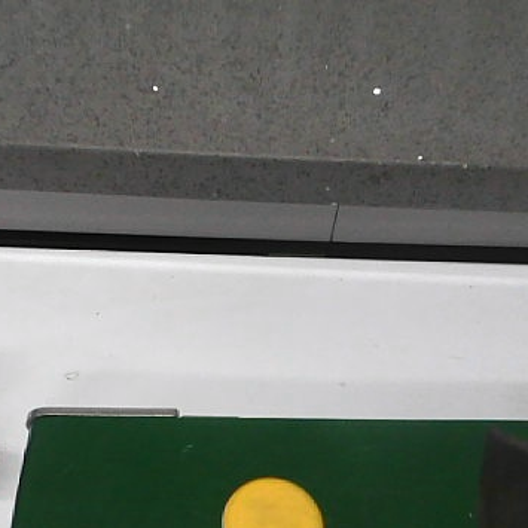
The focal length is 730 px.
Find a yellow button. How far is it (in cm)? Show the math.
Position in the image: (272, 524)
Edges: (223, 527), (323, 527)
Size in the image = 323 − 223 = 100 px
True size ≈ 3.8 cm
Depth = focal length × true size / size in the image = 730 × 3.8 / 100 = 27.7 cm
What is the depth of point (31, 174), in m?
0.51
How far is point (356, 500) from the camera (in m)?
0.36
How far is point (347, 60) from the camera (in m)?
0.56
